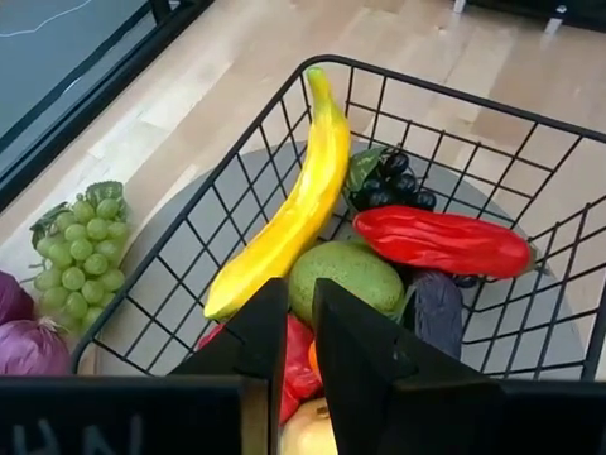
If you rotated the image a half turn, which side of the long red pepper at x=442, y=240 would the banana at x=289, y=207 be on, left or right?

Right

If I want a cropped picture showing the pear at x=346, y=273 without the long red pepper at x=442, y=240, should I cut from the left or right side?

Right

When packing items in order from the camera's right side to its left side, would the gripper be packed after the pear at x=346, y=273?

Yes

